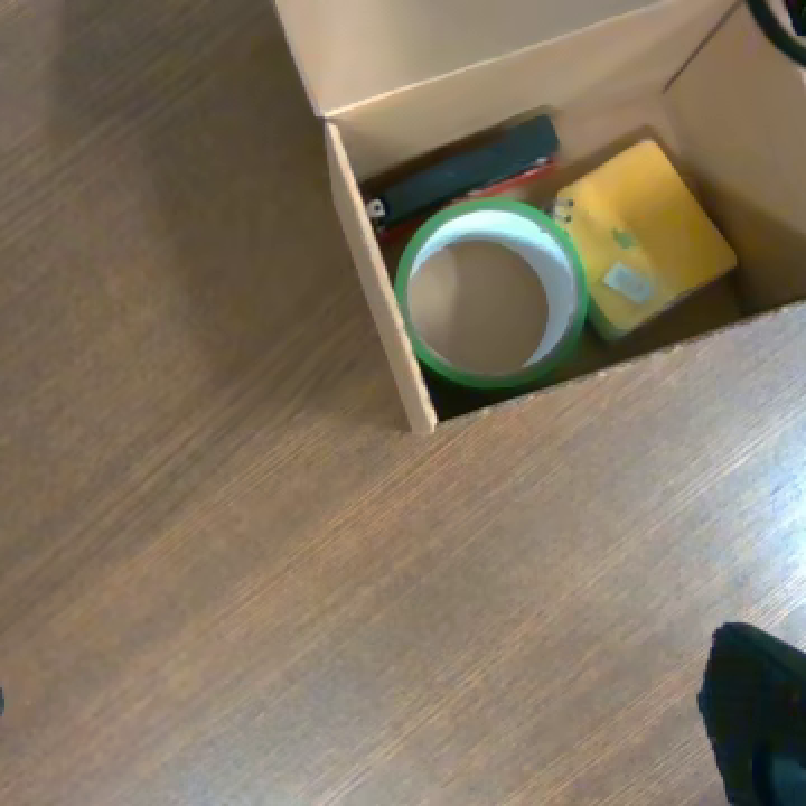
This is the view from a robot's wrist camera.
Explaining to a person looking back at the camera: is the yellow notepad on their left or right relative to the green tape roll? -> Left
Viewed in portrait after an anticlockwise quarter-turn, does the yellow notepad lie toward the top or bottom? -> Top
